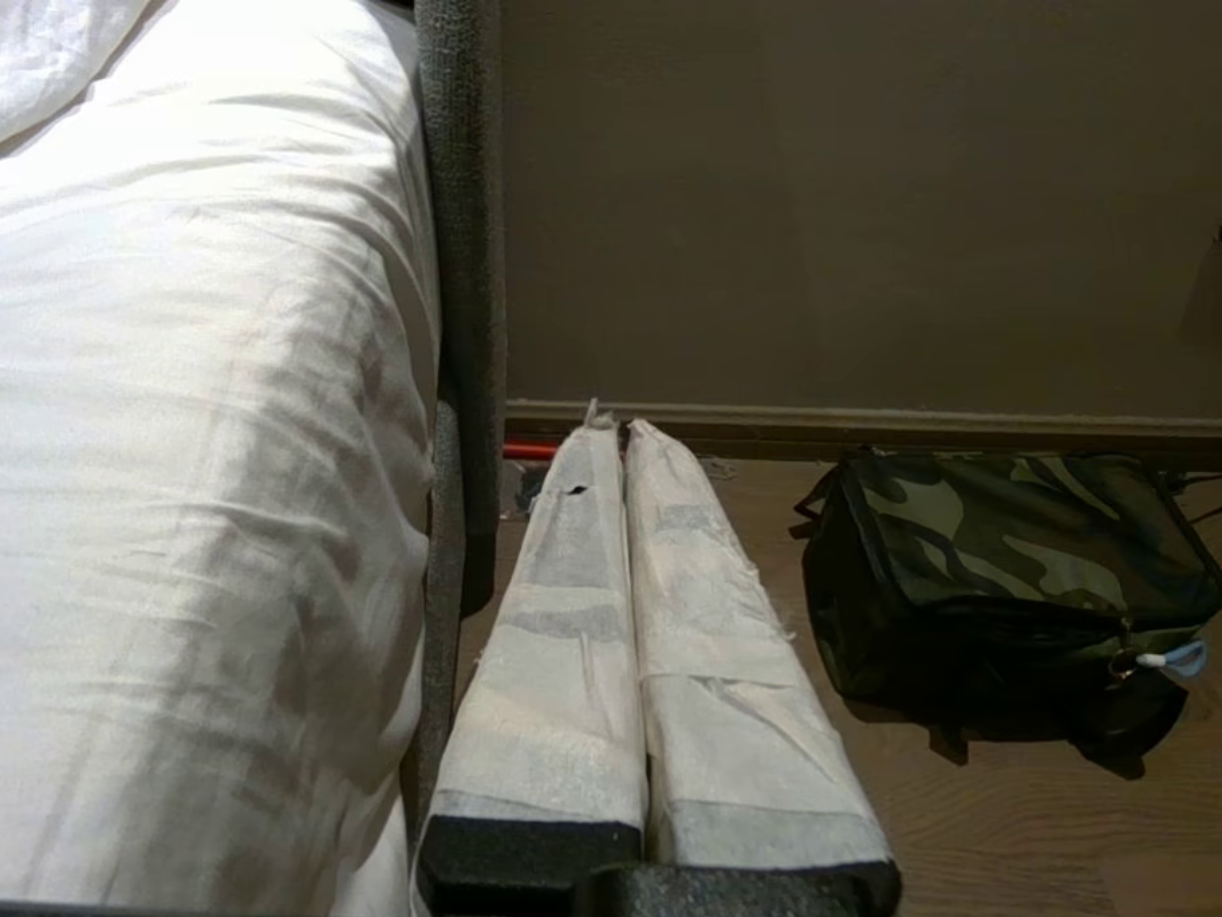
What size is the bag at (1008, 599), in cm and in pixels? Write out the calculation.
Actual span ≈ 27.3 cm
Edge pixels: (1007, 735), (1010, 455)
Apparent span = sqrt((1010 - 1007)^2 + (735 - 455)^2) = 280 px
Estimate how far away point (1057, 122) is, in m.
0.80
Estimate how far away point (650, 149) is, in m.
0.83
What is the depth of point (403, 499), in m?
0.48
